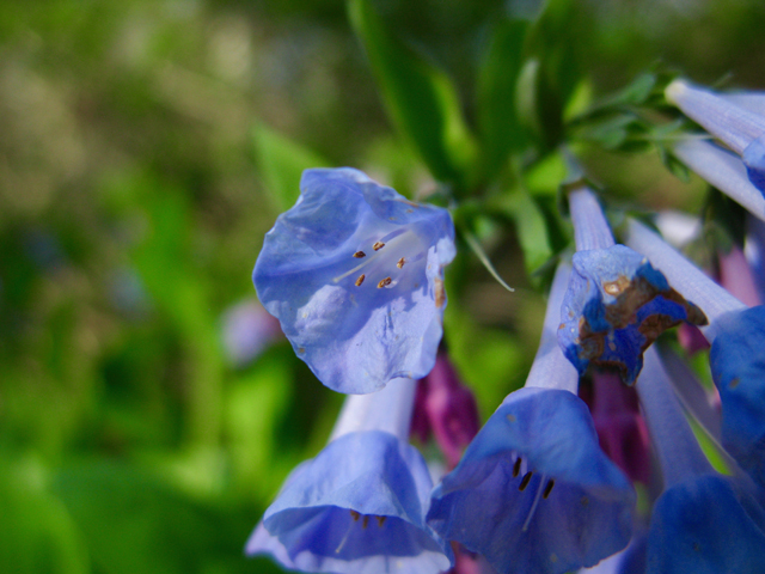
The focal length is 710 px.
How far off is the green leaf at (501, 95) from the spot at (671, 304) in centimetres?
Measured point to point, the spot at (671, 304) and the green leaf at (501, 95) are 6.3 cm apart.
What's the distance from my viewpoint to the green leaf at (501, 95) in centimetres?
The depth of the green leaf at (501, 95) is 11.3 cm.
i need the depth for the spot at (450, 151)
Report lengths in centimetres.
Seen from the camera, the spot at (450, 151) lies at a depth of 11.8 cm.
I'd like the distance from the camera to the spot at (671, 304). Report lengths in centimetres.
The depth of the spot at (671, 304) is 5.9 cm.
